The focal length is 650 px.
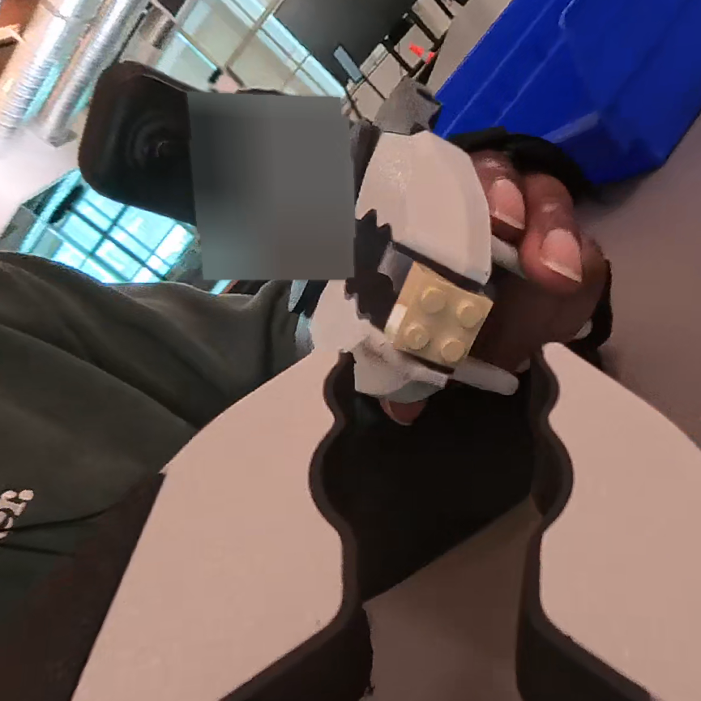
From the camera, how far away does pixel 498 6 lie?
1.148m

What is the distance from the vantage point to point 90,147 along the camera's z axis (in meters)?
0.231

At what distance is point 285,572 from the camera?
0.078m

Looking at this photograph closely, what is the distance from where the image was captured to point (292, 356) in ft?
1.445

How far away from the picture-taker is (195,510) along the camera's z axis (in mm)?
89

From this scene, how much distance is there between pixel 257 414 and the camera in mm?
108

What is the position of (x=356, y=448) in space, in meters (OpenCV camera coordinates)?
(0.008, 0.061, 0.391)

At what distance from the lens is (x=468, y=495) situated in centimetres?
26.7

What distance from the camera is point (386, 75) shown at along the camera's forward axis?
5122mm

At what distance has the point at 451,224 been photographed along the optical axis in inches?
5.39
